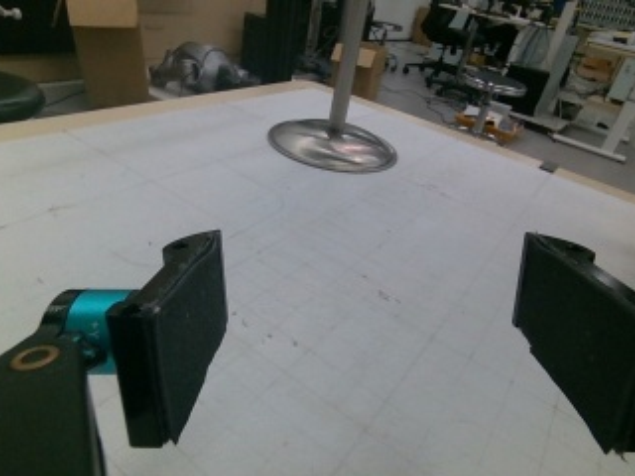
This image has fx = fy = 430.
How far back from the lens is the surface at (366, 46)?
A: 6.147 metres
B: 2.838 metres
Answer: B
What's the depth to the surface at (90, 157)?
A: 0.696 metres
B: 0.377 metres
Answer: B
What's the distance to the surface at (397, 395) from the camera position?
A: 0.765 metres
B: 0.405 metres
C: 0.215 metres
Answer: C
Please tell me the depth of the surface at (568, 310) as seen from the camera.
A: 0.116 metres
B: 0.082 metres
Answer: B
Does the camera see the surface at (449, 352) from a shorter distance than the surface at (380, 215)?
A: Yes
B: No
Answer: A
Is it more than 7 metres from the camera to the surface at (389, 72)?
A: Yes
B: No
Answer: B
